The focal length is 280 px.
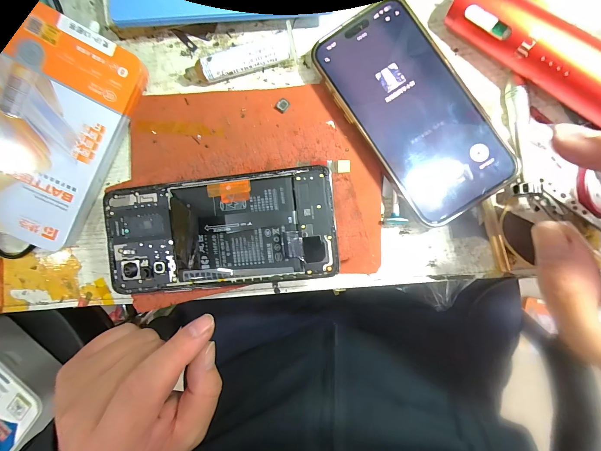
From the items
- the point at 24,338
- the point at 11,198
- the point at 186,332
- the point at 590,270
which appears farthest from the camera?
the point at 24,338

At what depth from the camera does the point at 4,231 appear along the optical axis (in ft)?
0.718

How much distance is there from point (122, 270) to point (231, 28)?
0.687 ft

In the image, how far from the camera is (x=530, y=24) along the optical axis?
0.176 metres

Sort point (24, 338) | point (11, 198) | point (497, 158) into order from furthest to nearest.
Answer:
point (24, 338) > point (11, 198) > point (497, 158)

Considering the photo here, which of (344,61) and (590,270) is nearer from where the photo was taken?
(590,270)

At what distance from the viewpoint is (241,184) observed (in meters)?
0.187

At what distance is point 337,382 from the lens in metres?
0.241

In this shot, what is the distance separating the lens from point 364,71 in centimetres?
20.3

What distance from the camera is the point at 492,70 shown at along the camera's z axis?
213 millimetres

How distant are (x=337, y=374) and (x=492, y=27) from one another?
0.288m

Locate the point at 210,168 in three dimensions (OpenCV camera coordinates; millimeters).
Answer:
(-64, -40, 196)

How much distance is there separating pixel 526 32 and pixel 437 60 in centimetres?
5.1

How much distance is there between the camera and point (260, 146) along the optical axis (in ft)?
0.633

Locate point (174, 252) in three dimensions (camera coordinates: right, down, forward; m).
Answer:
(-0.088, 0.019, 0.194)

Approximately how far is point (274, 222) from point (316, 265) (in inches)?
1.56

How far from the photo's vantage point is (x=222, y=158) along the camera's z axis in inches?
7.72

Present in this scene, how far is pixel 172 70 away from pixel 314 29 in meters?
0.123

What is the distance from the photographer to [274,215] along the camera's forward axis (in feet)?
0.611

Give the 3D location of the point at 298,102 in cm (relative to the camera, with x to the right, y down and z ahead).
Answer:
(-0.1, -9.7, 21.9)

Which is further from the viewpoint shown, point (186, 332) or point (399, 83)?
point (399, 83)

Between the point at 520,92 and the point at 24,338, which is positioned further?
the point at 24,338

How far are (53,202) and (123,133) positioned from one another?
0.076 metres
